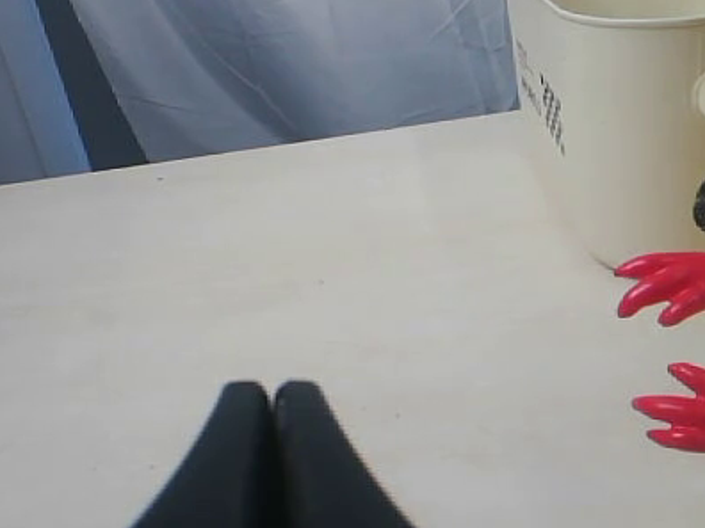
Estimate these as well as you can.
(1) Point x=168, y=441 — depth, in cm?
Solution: 43.0 centimetres
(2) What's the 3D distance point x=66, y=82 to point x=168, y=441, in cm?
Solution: 72.3 centimetres
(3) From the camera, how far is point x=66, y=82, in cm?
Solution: 103.2 centimetres
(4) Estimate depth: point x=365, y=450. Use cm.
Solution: 40.8 centimetres
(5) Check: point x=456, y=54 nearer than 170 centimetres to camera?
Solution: yep
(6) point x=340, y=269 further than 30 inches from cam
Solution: nope
